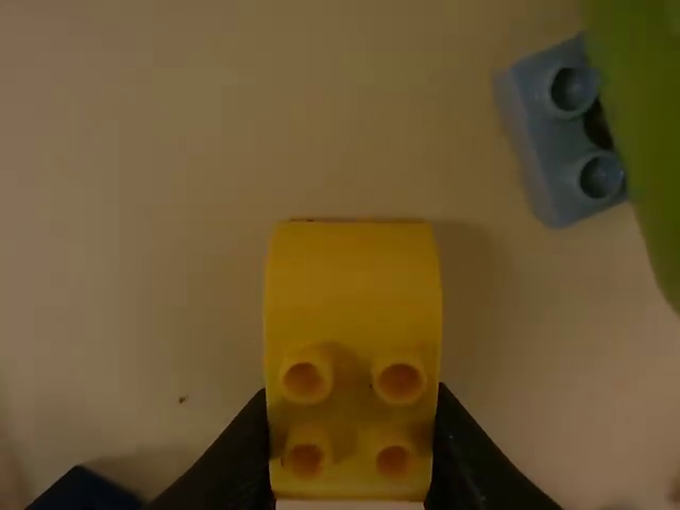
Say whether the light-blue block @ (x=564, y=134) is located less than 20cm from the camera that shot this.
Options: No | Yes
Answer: Yes
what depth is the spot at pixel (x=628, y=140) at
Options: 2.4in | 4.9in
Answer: 2.4in
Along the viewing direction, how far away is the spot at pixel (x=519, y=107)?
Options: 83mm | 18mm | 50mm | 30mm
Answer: 83mm
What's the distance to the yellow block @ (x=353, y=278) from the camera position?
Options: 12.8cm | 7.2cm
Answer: 7.2cm
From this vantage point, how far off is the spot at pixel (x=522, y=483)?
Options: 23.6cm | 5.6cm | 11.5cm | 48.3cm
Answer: 5.6cm
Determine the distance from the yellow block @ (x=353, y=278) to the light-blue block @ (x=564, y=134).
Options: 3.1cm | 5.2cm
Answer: 5.2cm
